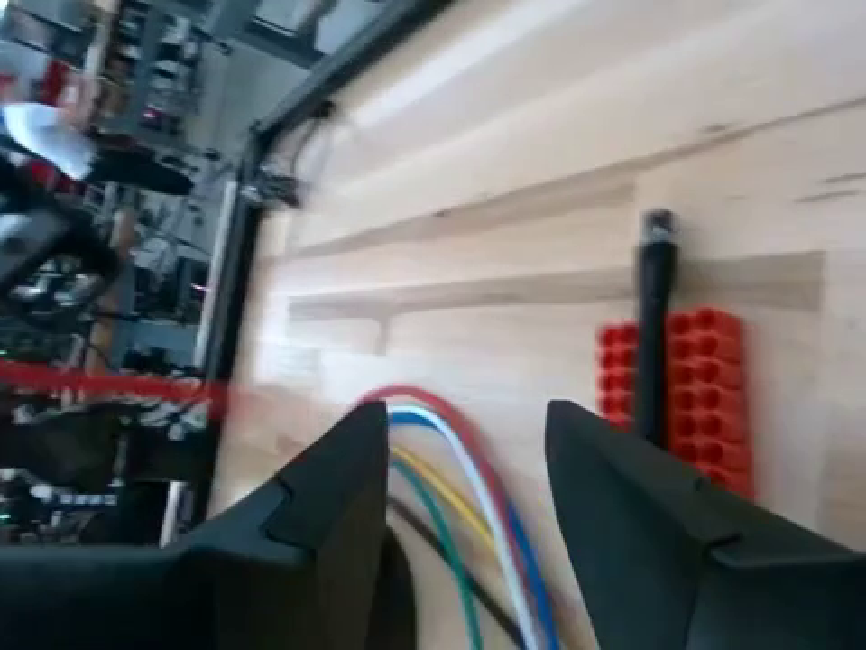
**Question:** How much more forward travel do the fingers need to be level with the orange bit holder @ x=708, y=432? In centimetres, please.
**Answer:** 5.2 centimeters in the pointing direction.

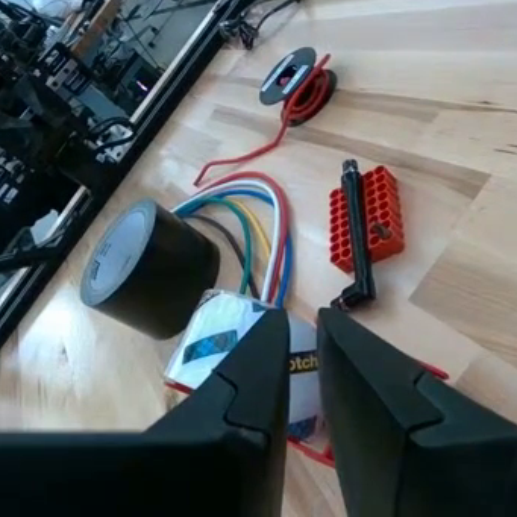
**Question:** How much more forward travel do the fingers need to be level with the black spool @ x=152, y=267? In centimetres, please.
**Answer:** 25.6 centimeters in the pointing direction.

